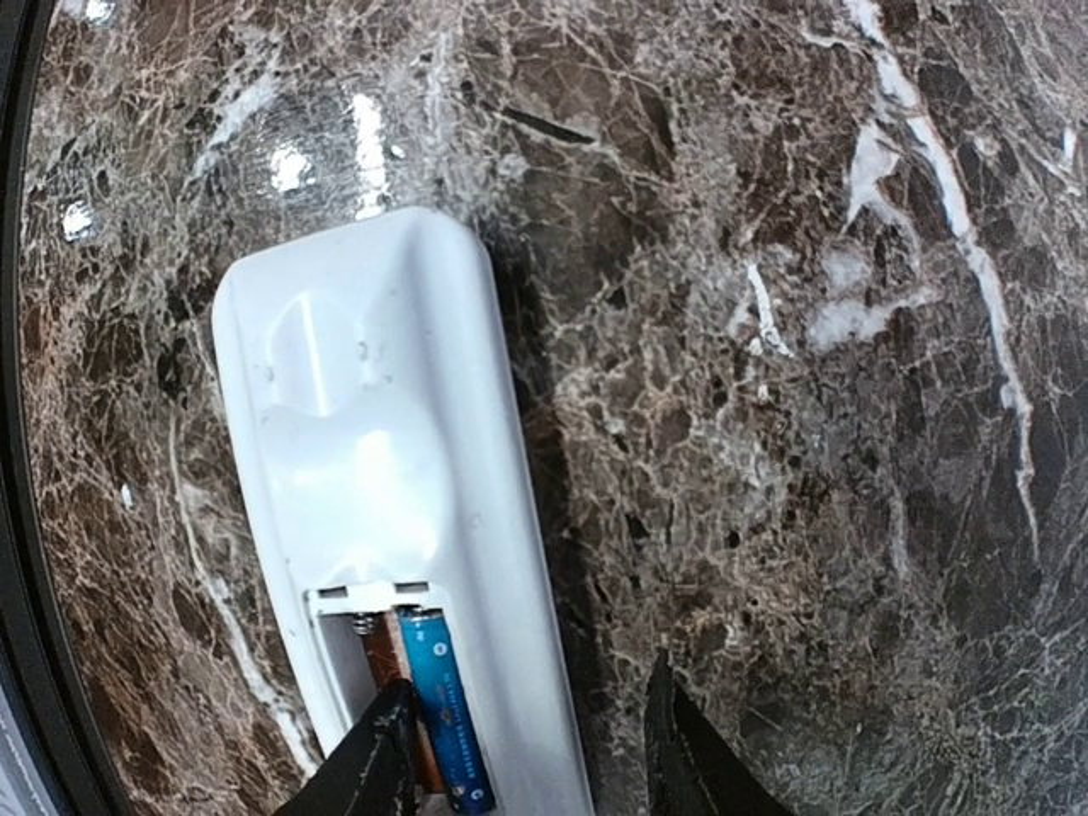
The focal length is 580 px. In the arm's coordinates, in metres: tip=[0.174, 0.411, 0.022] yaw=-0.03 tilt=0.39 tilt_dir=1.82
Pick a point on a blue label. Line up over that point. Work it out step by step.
Blue label: at (446, 723)
Where the gripper would land: (530, 704)
Offset right in the picture ~ -0.013 m
Offset up in the picture ~ 0.000 m
Picture right, in the arm's axes = (cos(yaw), sin(yaw)) = (cos(-0.03), sin(-0.03)) = (1.000, -0.030)
Picture up, in the arm's axes = (-sin(yaw), cos(yaw)) = (0.030, 1.000)
Move = offset right * picture right + offset up * picture up = -0.013 * (1.000, -0.030) + 0.000 * (0.030, 1.000) = (-0.013, 0.000) m
New position = tip + move = (0.174, 0.411) + (-0.013, 0.000) = (0.161, 0.411) m
Length of the move = sqrt((-0.013)**2 + 0.000**2) = 0.013 m
Lined up to begin with (within 0.02 m)? 0.013 < 0.02, so yes
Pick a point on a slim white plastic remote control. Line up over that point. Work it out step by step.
Slim white plastic remote control: at (383, 476)
Where the gripper would land: (530, 704)
Offset right in the picture ~ -0.019 m
Offset up in the picture ~ 0.043 m
Picture right, in the arm's axes = (cos(yaw), sin(yaw)) = (cos(-0.03), sin(-0.03)) = (1.000, -0.030)
Picture up, in the arm's axes = (-sin(yaw), cos(yaw)) = (0.030, 1.000)
Move = offset right * picture right + offset up * picture up = -0.019 * (1.000, -0.030) + 0.043 * (0.030, 1.000) = (-0.018, 0.044) m
New position = tip + move = (0.174, 0.411) + (-0.018, 0.044) = (0.156, 0.455) m
Length of the move = sqrt((-0.018)**2 + 0.044**2) = 0.048 m
Lined up to begin with (within 0.02 m)? 0.048 >= 0.02, so no
